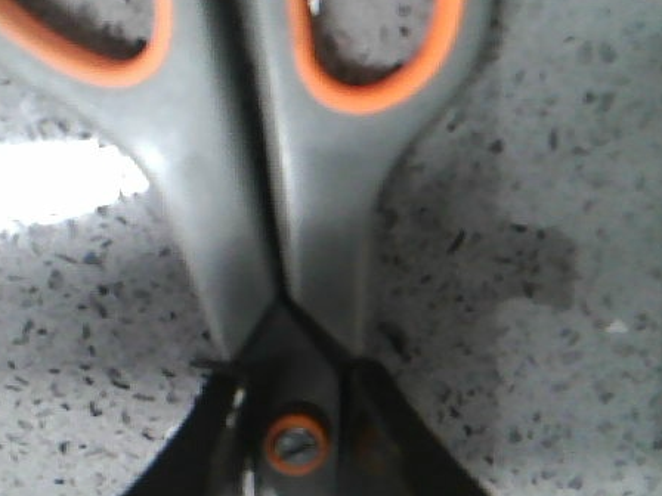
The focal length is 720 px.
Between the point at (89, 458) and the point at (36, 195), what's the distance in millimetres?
47 millimetres.
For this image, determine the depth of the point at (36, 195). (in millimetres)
110 millimetres.
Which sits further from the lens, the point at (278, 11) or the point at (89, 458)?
The point at (89, 458).
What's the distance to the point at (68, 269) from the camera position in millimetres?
114 millimetres.
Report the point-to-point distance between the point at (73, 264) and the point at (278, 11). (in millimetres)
52 millimetres.
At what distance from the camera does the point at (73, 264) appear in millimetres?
114 millimetres.
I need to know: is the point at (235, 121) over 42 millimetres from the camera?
Yep.
